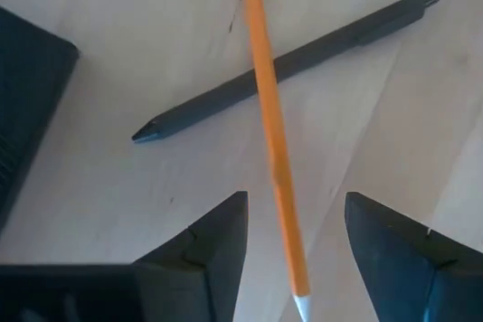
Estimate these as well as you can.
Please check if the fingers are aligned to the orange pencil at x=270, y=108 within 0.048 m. Yes
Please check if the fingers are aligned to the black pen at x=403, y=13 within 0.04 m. No
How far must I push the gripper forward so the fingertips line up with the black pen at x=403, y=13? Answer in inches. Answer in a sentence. Along the tool axis, the black pen at x=403, y=13 sits beyond the tool tip by 1.9 in.
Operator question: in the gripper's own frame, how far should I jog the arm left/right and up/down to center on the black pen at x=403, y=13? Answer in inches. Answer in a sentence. To center the black pen at x=403, y=13 on the tool axis, the gripper moves 2.1 in to the right and 2.8 in up.
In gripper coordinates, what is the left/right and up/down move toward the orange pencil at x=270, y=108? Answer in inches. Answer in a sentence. Aligning the claw with the orange pencil at x=270, y=108 in the end effector's frame takes 0.3 in to the left and 1.2 in up.
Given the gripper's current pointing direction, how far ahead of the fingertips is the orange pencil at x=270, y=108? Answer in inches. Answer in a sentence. Depth-wise, along the approach, the orange pencil at x=270, y=108 lies in front of the fingers by 1.4 in.
